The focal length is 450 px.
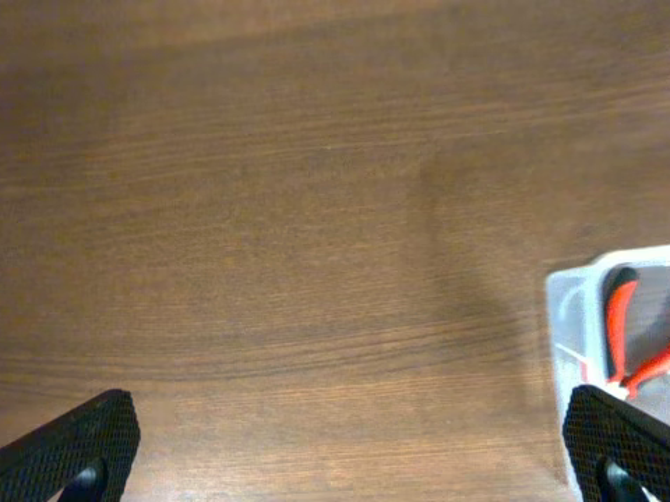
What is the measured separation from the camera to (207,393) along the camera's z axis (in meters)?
0.352

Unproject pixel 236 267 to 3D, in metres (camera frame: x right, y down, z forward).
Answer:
(-0.075, 0.012, 0.353)

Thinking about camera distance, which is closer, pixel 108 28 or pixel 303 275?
pixel 303 275

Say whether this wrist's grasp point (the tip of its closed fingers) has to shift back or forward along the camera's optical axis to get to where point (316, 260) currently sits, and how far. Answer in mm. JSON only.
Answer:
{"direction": "forward", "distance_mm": 251}

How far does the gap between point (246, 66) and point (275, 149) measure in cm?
7.2

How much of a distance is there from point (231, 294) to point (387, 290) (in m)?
0.120

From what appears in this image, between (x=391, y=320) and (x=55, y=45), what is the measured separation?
0.355 meters

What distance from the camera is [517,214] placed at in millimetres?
329

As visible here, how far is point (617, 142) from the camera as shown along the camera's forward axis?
1.058 feet

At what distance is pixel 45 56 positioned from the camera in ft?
1.253

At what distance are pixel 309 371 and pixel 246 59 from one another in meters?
0.248

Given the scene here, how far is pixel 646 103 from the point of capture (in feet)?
1.053

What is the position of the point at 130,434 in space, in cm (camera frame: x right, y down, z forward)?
(-4.3, 3.8, 9.6)

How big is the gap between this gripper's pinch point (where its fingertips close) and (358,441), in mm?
264

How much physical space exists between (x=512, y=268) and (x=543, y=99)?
128mm

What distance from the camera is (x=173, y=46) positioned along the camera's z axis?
14.51 inches

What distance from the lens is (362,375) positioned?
338 mm

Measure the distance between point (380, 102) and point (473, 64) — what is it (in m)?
0.076

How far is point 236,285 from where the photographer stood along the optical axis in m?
0.353

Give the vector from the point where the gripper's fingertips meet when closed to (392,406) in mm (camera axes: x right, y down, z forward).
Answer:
(40, 81, 239)

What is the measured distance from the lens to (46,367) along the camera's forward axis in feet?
1.210

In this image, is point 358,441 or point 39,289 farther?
point 39,289

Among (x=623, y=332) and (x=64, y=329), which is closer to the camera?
(x=623, y=332)

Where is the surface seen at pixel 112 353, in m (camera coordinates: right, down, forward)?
(-0.175, 0.081, 0.362)

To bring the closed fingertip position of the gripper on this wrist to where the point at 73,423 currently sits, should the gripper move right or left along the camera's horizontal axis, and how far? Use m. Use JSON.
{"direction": "left", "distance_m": 0.047}
